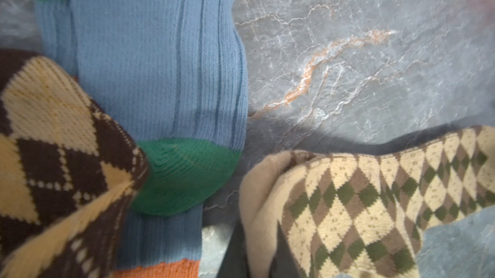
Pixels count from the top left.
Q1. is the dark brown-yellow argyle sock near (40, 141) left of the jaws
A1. Yes

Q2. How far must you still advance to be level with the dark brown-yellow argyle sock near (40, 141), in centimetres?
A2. 0.8

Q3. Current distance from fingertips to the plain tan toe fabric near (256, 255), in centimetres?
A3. 2.5

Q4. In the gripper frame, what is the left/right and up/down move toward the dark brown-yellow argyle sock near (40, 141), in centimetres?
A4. 8.9 left / 4.1 up

